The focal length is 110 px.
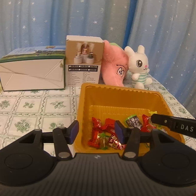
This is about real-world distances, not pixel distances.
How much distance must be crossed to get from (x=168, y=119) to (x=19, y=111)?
1.223 ft

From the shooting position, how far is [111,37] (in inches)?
20.49

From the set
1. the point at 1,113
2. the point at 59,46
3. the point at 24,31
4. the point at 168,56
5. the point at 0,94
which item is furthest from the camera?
the point at 168,56

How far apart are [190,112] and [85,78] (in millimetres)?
1167

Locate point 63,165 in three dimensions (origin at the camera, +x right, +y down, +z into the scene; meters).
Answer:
(-0.018, 0.036, 0.051)

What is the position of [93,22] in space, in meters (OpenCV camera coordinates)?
(-0.025, -0.423, 0.533)

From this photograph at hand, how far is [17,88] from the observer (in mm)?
342

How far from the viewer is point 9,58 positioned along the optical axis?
0.948 feet

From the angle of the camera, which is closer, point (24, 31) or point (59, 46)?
point (59, 46)

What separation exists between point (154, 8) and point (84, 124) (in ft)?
2.177

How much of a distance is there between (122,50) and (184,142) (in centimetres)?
40.0

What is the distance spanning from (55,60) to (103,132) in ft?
0.854

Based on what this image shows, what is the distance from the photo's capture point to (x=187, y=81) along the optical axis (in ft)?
2.490

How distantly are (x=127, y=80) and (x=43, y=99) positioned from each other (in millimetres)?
380

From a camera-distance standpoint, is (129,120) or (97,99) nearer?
(129,120)

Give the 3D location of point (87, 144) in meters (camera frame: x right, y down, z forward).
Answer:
(-0.024, 0.105, 0.240)

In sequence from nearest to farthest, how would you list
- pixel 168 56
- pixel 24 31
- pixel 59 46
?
1. pixel 59 46
2. pixel 24 31
3. pixel 168 56

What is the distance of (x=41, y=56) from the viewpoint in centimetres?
31.9

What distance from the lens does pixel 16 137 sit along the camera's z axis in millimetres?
219

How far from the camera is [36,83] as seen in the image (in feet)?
1.173

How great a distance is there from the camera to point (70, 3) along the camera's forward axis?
1.448ft

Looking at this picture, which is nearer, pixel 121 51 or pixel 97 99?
pixel 97 99

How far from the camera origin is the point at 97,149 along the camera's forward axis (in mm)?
239
